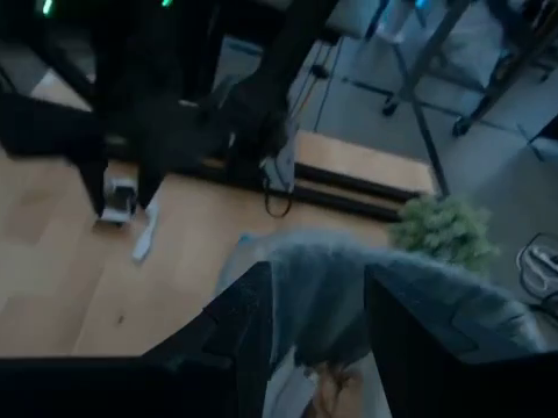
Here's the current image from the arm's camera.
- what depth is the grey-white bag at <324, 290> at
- 229 millimeters
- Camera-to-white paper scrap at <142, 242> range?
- 505 millimeters
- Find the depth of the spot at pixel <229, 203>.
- 591 millimeters
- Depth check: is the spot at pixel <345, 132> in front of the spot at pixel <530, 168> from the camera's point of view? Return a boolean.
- True
